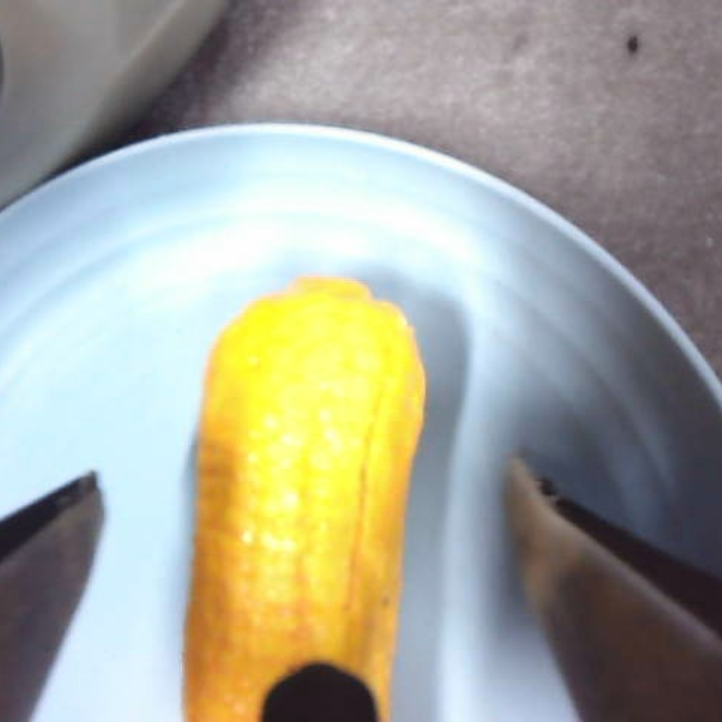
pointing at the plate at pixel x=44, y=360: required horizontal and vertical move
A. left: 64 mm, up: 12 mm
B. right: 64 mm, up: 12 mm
A.
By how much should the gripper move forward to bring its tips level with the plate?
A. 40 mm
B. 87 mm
A.
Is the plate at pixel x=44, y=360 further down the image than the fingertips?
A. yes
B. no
B.
